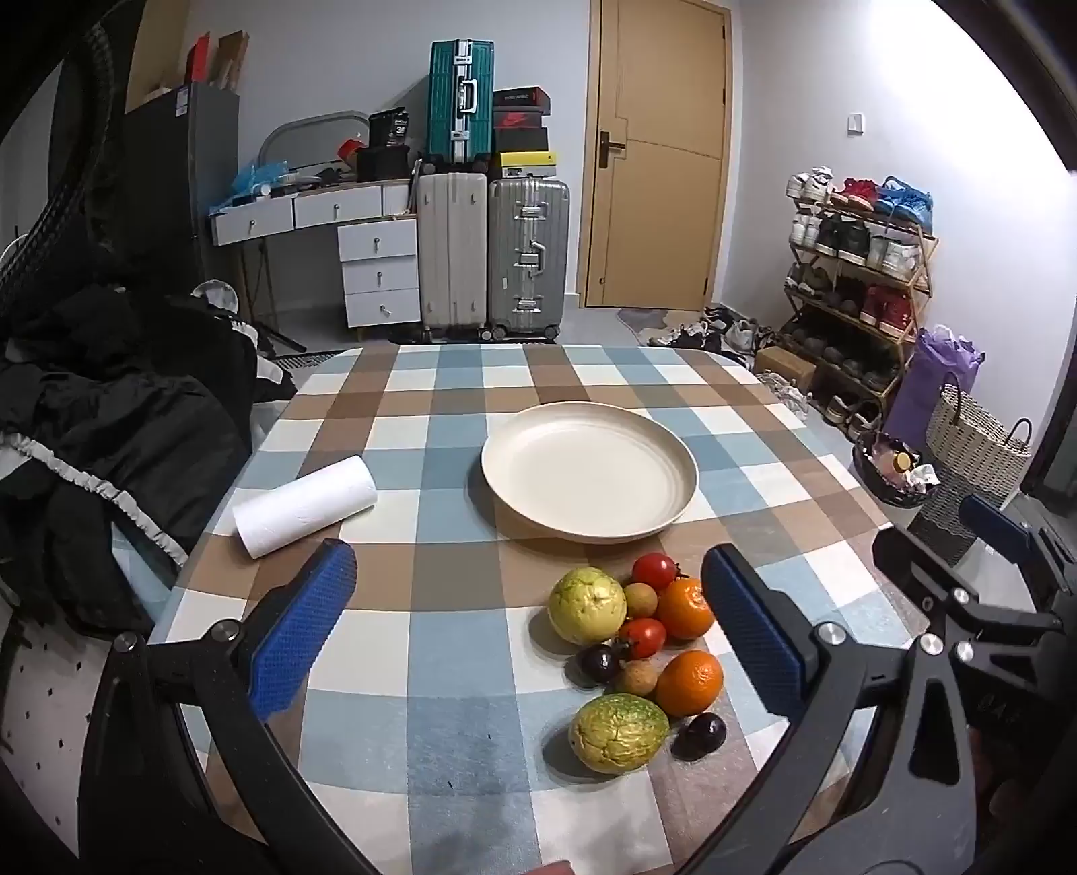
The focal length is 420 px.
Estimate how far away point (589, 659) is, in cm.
20.8
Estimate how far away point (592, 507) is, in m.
0.342
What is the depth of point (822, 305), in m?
1.328
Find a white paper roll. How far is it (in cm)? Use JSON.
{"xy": [305, 505], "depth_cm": 28.1}
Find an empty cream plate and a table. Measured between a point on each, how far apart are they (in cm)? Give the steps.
Empty cream plate: at (589, 472), depth ≈ 38.1 cm
Table: at (465, 727), depth ≈ 18.4 cm
Difference in the image plane ≈ 15.6 cm
Depth difference = 38.1 - 18.4 = 19.7 cm
Straight-line distance = √(difference in the image plane² + depth difference²) = √(15.6² + 19.7²) = 25.1 cm
